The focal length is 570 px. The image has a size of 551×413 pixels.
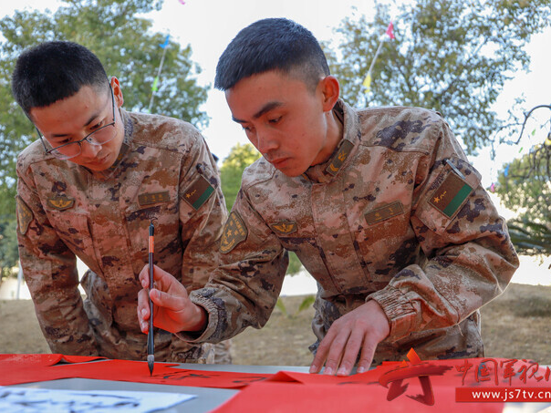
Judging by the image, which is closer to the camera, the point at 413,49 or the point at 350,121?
the point at 350,121

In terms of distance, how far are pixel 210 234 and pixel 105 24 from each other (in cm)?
885

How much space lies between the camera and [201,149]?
2307mm

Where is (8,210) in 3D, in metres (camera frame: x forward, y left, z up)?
(9.56, 4.47, -0.06)

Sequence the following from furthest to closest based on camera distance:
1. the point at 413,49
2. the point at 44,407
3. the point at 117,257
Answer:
the point at 413,49 > the point at 117,257 > the point at 44,407

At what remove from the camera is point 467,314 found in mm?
1523

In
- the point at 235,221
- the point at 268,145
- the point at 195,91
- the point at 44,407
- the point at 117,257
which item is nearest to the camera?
the point at 44,407

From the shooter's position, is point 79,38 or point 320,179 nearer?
point 320,179

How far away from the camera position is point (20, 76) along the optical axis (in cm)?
207

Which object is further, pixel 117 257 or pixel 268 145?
pixel 117 257

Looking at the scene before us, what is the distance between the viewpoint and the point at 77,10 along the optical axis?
32.6ft

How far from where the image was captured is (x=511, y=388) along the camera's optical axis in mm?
1144

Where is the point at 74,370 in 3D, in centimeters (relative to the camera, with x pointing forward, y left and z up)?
(153, 54, -44)

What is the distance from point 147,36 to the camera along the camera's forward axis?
10.1 m

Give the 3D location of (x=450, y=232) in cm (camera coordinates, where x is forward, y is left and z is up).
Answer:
(164, -50, -7)

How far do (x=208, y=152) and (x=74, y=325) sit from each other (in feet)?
2.97

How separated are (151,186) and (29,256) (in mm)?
628

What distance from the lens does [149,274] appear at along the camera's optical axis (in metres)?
1.64

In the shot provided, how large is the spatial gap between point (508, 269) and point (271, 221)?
0.74 metres

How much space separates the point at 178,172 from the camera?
2239 mm

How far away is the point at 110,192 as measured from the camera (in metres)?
2.28

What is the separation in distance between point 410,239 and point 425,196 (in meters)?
0.19

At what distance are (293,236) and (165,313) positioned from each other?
490 mm
